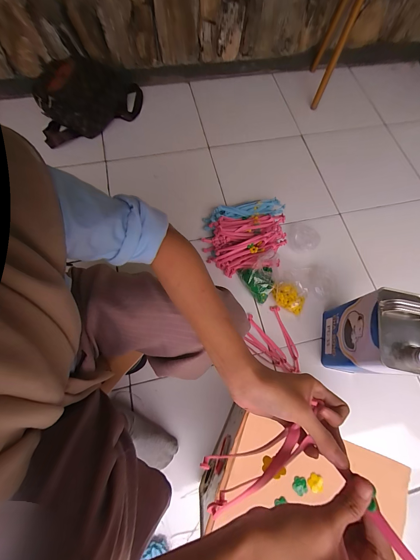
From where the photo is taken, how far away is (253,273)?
69.2 cm

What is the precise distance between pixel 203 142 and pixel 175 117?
162 mm

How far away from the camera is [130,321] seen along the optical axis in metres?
0.349

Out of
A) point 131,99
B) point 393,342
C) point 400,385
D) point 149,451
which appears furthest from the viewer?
point 131,99

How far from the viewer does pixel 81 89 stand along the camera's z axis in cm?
80.1

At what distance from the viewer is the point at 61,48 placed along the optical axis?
32.19 inches

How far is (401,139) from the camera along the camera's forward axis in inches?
38.71

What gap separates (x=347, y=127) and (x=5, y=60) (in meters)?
1.280

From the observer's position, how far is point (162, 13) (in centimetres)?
81.4

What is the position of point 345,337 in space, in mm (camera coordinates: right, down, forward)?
(334, 142, 581)

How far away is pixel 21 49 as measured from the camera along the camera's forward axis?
0.799 m

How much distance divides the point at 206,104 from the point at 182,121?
0.146m

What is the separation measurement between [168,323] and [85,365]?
0.203 meters

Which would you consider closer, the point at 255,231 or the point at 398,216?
the point at 255,231

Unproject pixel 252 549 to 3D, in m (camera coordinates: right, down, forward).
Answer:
(0.031, 0.196, 0.172)

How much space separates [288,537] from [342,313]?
0.538m

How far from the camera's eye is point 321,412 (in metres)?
0.230

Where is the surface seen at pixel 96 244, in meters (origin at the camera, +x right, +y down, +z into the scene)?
(-0.121, -0.038, 0.251)

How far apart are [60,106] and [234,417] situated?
109.7 centimetres

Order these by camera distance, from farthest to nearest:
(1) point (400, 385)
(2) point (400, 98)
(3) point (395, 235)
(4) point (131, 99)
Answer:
(2) point (400, 98)
(4) point (131, 99)
(3) point (395, 235)
(1) point (400, 385)

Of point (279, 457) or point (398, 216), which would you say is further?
point (398, 216)

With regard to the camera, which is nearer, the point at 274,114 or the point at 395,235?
the point at 395,235

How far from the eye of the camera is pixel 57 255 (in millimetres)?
221
